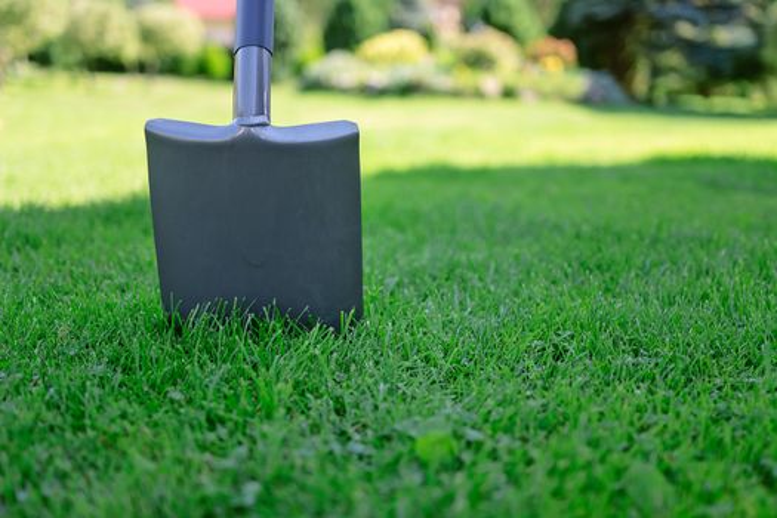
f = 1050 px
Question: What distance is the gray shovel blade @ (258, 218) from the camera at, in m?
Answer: 0.946 m.

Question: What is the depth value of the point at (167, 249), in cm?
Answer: 97.4 cm.

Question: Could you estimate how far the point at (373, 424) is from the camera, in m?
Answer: 0.847 m.

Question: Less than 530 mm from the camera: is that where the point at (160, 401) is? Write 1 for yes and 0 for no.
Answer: 0

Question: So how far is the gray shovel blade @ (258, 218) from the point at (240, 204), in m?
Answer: 0.020 m.

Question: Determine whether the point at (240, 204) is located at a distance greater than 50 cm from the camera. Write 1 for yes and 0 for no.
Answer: 1

